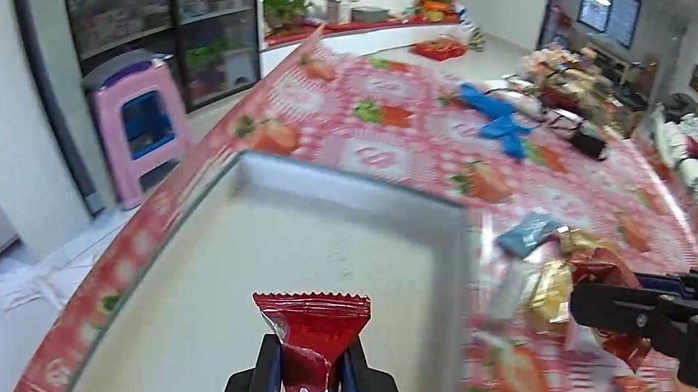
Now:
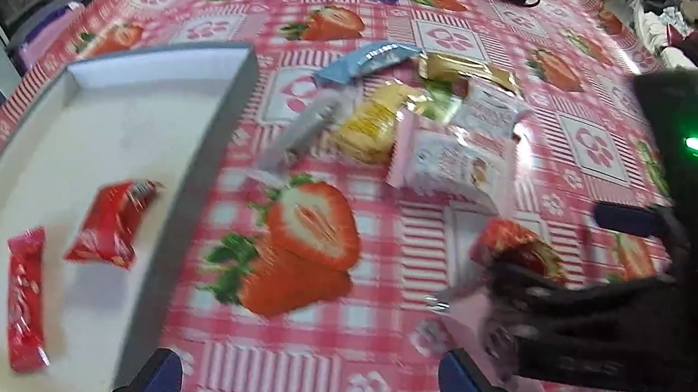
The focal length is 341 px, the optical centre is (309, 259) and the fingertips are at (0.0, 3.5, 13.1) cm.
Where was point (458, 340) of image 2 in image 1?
out of view
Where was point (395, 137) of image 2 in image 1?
[566, 312]
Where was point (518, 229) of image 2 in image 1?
[639, 382]
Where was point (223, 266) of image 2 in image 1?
out of view
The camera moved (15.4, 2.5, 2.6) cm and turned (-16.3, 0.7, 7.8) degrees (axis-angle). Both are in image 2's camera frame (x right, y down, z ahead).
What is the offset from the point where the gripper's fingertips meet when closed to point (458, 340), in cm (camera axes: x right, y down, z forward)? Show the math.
Match in image 1: out of view, so can't triangulate
Depth ≈ 15.2 cm
Right of the camera ≈ 7.3 cm
Down from the camera ≈ 3.9 cm
Offset = (right, down, depth) − fingertips = (7.3, 3.9, 15.2) − (0.0, 3.5, 13.1) = (7.3, 0.4, 2.1) cm
Between the fingers? no
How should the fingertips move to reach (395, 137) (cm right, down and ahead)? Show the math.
Match in image 1: (566, 312)
Lens distortion: too large to triangulate
Depth ≈ 19.1 cm
Right of the camera ≈ 5.2 cm
Down from the camera ≈ -7.3 cm
Offset = (right, down, depth) − fingertips = (5.2, -7.3, 19.1) − (0.0, 3.5, 13.1) = (5.2, -10.8, 6.0) cm
Between the fingers? no
